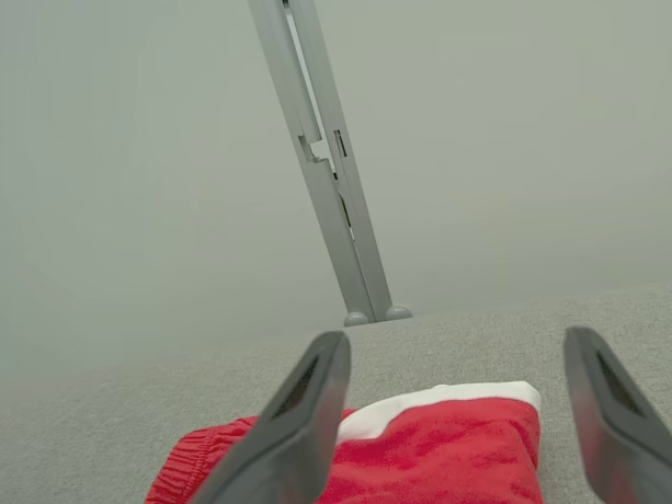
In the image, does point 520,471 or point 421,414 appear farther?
point 421,414

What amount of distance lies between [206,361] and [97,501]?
0.545 ft

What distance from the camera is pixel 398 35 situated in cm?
66.6

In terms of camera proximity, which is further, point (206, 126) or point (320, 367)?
point (206, 126)

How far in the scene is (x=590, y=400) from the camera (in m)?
0.081

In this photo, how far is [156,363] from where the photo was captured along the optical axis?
524mm

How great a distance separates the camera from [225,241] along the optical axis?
0.830 m

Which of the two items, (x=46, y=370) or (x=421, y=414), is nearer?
(x=421, y=414)

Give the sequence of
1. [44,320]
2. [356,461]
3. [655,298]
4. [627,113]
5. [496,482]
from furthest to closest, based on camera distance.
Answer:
[44,320], [627,113], [655,298], [356,461], [496,482]

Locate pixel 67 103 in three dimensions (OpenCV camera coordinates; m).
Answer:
(-0.355, -0.197, 0.817)

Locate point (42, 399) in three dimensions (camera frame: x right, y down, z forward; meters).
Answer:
(-0.259, 0.134, 0.521)

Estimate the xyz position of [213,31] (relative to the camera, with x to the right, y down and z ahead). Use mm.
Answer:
(-146, -270, 727)

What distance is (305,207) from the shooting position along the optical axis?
2.556 ft

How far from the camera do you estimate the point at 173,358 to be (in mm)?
523

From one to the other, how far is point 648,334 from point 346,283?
0.510 metres

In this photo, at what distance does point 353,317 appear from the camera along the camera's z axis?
2.675 feet

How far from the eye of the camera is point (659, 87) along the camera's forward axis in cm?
60.0

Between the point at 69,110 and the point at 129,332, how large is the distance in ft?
1.131

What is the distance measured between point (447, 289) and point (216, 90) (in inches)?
15.95

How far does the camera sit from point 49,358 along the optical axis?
39.46 inches

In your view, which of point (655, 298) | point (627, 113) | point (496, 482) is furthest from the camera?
point (627, 113)

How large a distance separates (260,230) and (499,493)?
64.5 centimetres

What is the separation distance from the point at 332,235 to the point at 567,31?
397mm
